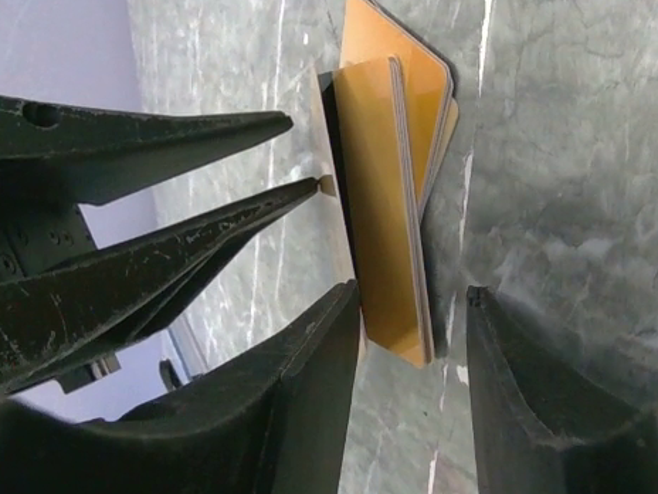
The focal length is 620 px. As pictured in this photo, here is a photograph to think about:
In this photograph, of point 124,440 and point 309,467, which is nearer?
point 124,440

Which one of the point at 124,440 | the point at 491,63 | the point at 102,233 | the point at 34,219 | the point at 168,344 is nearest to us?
the point at 124,440

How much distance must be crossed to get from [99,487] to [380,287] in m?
0.14

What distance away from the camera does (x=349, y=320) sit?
0.434ft

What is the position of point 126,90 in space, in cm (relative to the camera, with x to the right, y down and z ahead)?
(-19.2, -15.3, 63.2)

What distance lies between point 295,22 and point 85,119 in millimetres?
83

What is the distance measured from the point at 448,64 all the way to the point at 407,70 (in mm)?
15

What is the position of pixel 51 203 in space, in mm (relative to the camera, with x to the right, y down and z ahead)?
(-84, -14, 206)

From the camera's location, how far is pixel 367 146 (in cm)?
17.6

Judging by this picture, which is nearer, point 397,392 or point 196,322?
point 397,392

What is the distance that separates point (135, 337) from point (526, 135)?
150 millimetres

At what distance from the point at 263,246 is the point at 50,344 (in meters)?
0.17

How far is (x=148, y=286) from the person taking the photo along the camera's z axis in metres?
0.18

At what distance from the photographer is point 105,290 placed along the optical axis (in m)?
0.17

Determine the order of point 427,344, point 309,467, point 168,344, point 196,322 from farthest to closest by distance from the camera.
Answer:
point 168,344 > point 196,322 > point 427,344 > point 309,467

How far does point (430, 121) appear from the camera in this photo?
149mm

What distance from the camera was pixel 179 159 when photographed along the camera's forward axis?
0.21 metres

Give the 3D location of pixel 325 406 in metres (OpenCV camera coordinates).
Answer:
(0.000, 0.027, 0.107)

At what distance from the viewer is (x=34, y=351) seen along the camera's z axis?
150mm

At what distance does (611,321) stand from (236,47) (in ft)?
0.78

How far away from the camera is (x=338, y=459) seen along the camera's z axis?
12.1 cm

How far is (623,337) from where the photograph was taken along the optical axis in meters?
0.11

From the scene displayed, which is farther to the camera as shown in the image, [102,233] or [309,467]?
[102,233]
